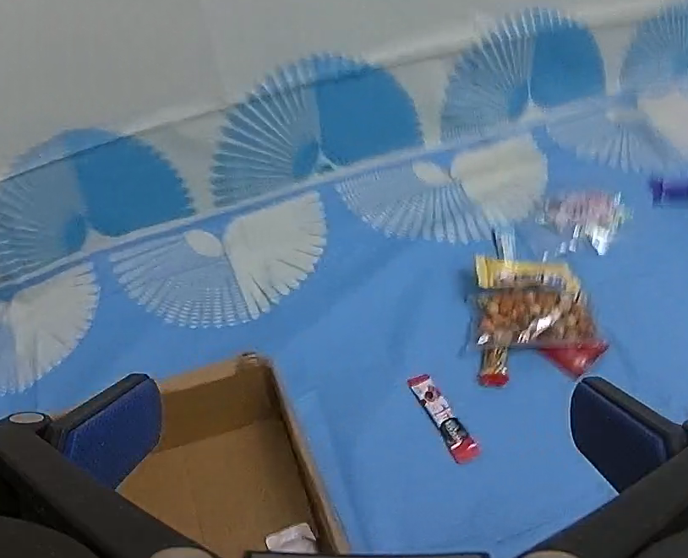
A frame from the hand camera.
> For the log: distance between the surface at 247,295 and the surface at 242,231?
about 9.3 centimetres
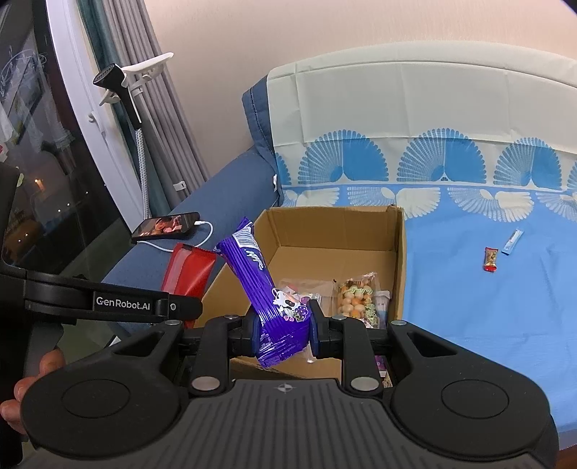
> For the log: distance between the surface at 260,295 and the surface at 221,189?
about 59.2 centimetres
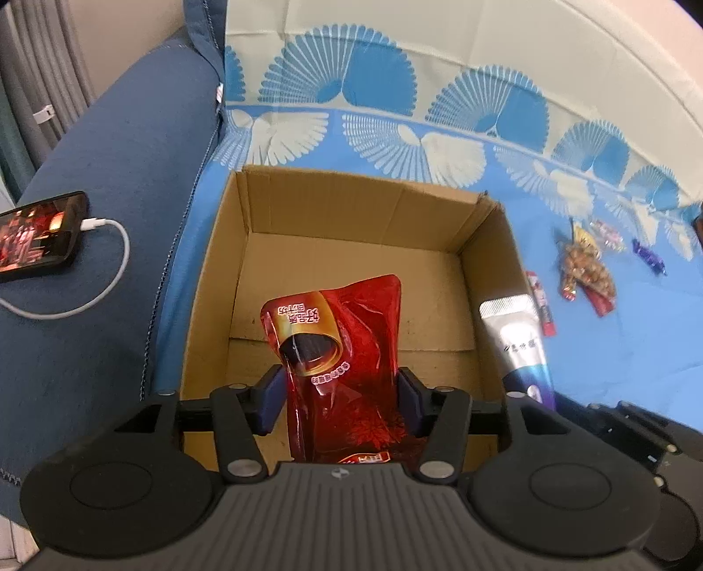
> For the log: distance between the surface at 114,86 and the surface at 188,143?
about 17.3 centimetres
